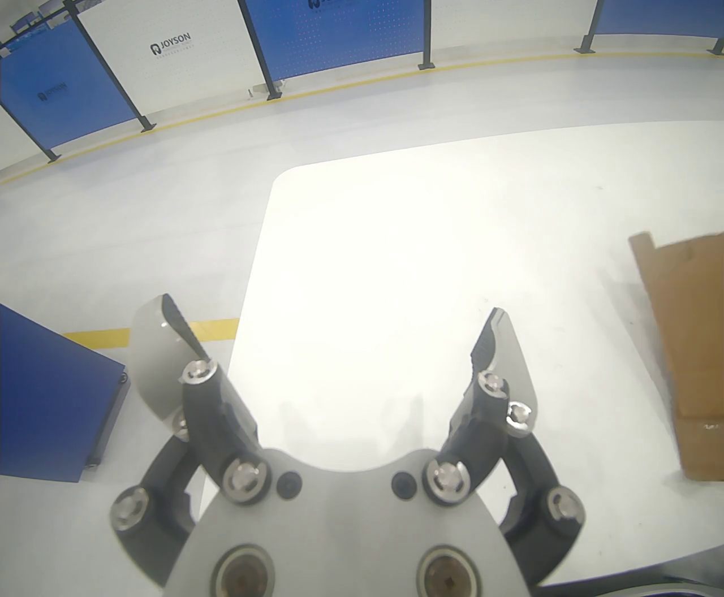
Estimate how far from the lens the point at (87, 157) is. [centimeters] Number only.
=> 281.3
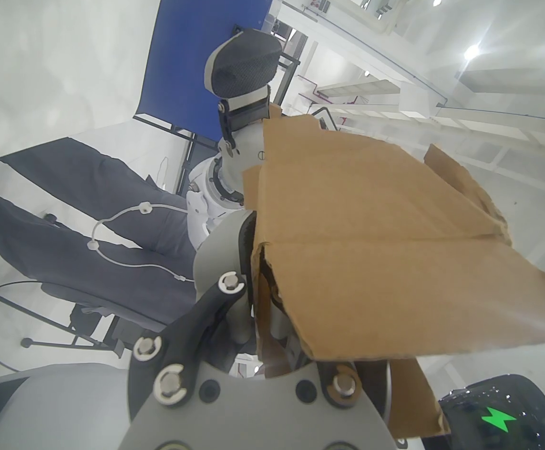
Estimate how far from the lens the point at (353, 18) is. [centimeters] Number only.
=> 570.0
